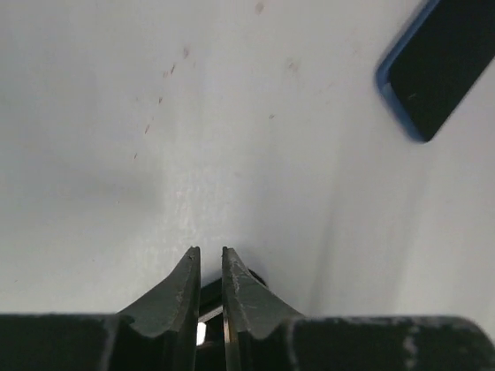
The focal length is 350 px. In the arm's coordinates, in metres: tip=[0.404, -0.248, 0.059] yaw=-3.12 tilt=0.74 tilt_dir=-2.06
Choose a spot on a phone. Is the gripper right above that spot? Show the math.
Phone: at (445, 50)
Where the gripper would land: (176, 227)
Gap right in the picture ≈ 0.186 m
Gap up in the picture ≈ 0.102 m
Picture right, in the arm's axes = (cos(yaw), sin(yaw)) = (cos(-3.12), sin(-3.12)) = (-1.000, -0.022)
Picture up, in the arm's axes = (-sin(yaw), cos(yaw)) = (0.022, -1.000)
Move = gap right × picture right + gap up × picture up = 0.186 × (-1.000, -0.022) + 0.102 × (0.022, -1.000) = (-0.184, -0.106) m
Target = tip + move = (0.404, -0.248) + (-0.184, -0.106) = (0.220, -0.354) m
Distance to move = √((-0.184)² + (-0.106)²) = 0.212 m
Lined up (within 0.02 m)? 0.212 ≥ 0.02, so no
